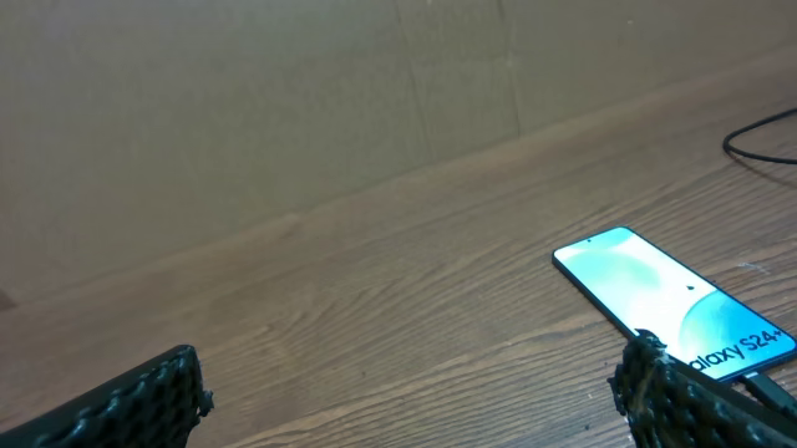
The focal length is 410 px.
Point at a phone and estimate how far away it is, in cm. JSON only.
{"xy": [651, 294], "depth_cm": 29.3}
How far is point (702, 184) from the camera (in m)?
0.401
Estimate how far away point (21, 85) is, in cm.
49.2
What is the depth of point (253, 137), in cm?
56.8
